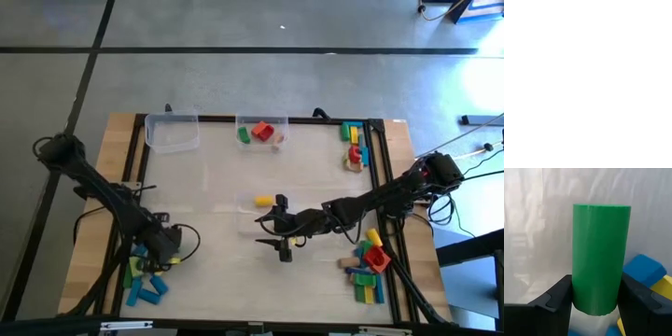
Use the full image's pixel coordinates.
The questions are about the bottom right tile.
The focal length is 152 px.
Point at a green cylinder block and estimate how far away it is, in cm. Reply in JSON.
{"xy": [601, 256], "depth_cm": 7.2}
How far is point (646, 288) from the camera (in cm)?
7.7
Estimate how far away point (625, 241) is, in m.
0.077
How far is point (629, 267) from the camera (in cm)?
12.1
